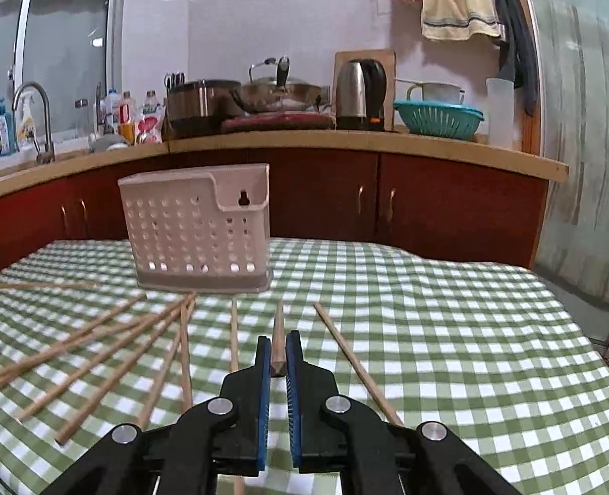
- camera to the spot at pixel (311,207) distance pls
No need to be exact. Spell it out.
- Seventy-six centimetres.
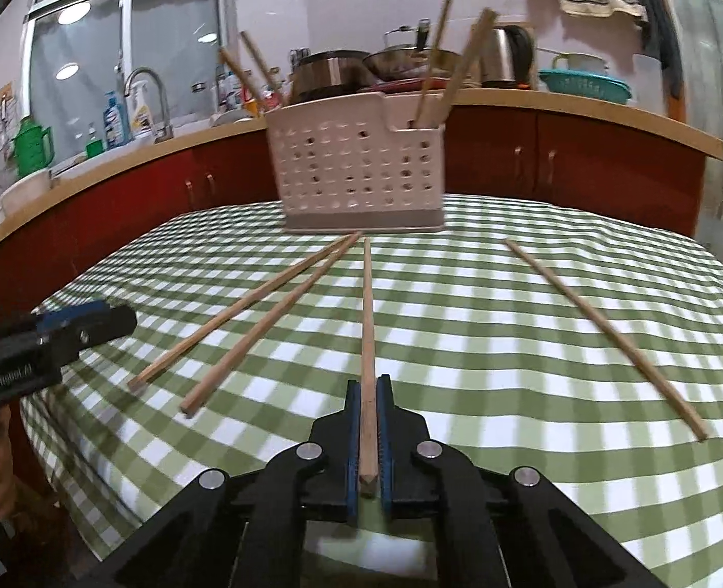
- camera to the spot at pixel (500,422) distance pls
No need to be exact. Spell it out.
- Twelve centimetres.
